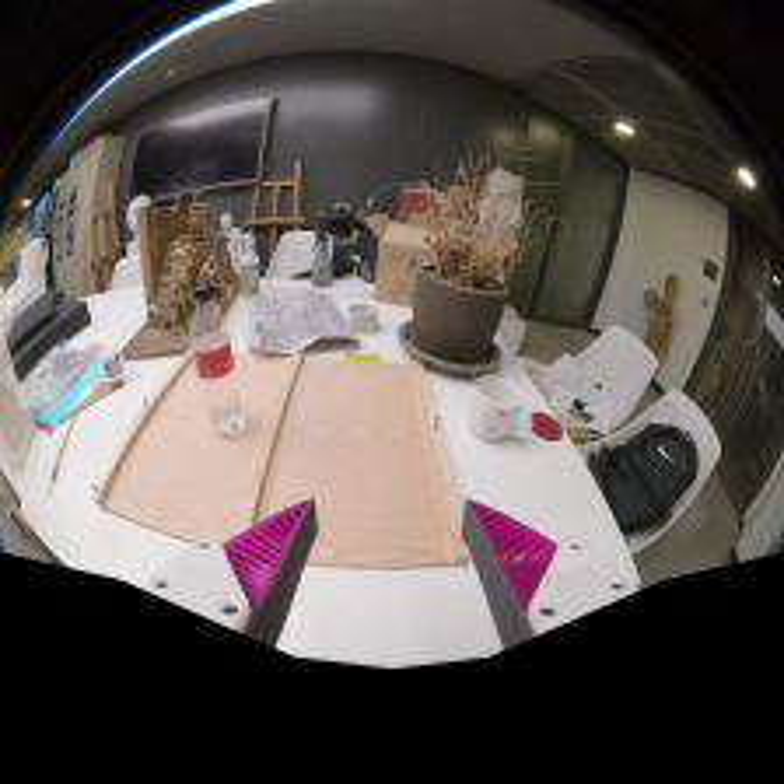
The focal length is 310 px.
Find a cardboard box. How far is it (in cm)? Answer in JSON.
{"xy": [404, 246], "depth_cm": 88.0}
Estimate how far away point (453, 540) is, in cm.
34.9
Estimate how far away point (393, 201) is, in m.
2.198
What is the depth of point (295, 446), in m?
0.461
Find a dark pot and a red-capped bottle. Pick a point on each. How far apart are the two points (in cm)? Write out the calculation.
Dark pot: at (449, 323), depth ≈ 63.6 cm
Red-capped bottle: at (211, 344), depth ≈ 34.7 cm
Gap in the image plane ≈ 36.8 cm
Depth gap = 63.6 − 34.7 = 28.9 cm
Total distance = √(gap in the image plane² + depth gap²) = √(36.8² + 28.9²) = 46.8 cm
